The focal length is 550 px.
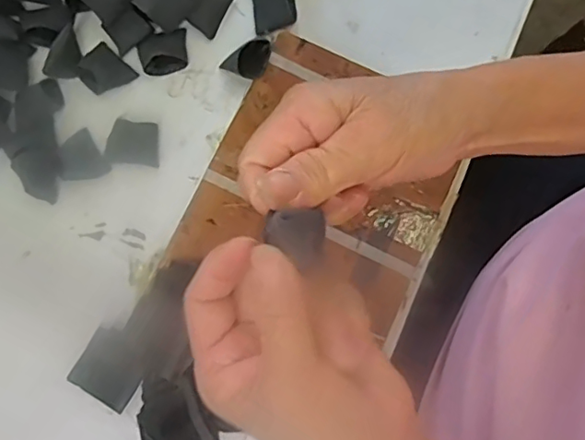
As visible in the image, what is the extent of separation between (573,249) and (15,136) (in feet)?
1.36

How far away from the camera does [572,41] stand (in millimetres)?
764

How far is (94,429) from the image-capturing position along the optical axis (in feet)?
1.39

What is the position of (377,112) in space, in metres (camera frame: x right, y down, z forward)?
(0.034, -0.044, 0.220)

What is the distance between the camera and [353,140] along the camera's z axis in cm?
22.0

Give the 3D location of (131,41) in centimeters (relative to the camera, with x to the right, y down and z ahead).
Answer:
(-13.3, -14.8, 44.6)

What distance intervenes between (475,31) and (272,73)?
17.9 cm

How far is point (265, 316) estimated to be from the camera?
210 mm

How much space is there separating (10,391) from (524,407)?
360 mm

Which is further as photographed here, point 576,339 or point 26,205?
point 26,205

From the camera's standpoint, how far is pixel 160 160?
0.45m

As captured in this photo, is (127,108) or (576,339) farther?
(127,108)

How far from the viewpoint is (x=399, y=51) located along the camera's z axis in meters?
0.45

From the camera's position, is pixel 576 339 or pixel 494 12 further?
pixel 494 12

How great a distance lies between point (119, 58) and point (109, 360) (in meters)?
0.24

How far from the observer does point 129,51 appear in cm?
45.4

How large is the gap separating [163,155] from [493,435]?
0.31 meters

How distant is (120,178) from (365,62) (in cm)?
22.1

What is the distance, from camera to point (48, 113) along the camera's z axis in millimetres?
445

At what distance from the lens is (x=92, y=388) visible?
0.43m

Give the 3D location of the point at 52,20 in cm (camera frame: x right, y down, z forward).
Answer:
(-19.6, -16.3, 44.0)
